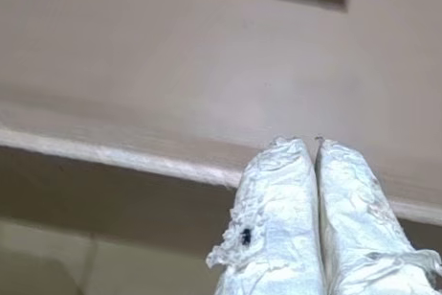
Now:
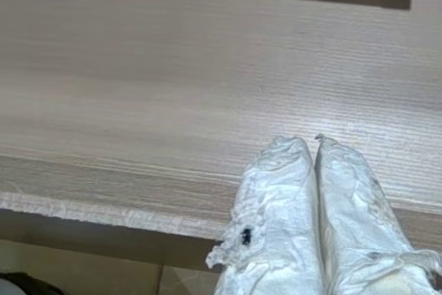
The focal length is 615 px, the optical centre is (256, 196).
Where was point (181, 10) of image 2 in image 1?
[114, 69]
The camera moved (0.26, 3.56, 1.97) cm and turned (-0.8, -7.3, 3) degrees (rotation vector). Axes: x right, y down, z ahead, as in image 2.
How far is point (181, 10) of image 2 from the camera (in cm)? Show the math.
In image 1: (114, 69)
Lens distortion: small
Corrected for the turn = (114, 69) rotated by (0.8, 7.3, -3) degrees = (188, 68)
Disparity in y = 68 − 10 = 58 px
Pixels from centre = 68 − 196 = -128 px
Depth = (focal length × move down − pixels from centre × move ahead) / disparity = (615 × 3.56 − (-128) × 1.97) / 58 = (2189.4 − (-252.16)) / 58 = 2441.56 / 58 = 42.1 cm
